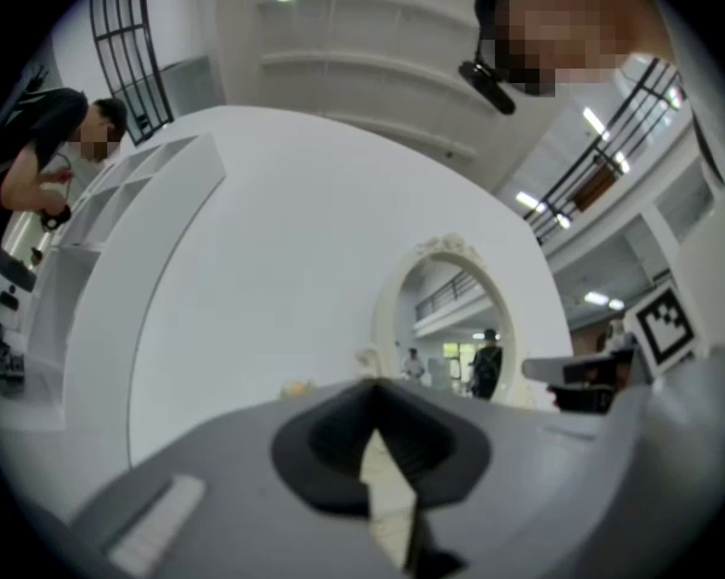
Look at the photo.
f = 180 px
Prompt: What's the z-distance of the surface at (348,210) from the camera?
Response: 67.4 centimetres from the camera.

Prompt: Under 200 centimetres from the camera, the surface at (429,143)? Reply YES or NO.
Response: NO

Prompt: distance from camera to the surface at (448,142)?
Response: Roughly 351.2 centimetres.

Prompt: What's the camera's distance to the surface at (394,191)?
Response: It's roughly 77.0 centimetres from the lens.

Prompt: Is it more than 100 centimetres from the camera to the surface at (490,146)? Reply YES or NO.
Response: YES

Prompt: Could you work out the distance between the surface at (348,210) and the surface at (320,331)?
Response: Just about 47.2 centimetres.

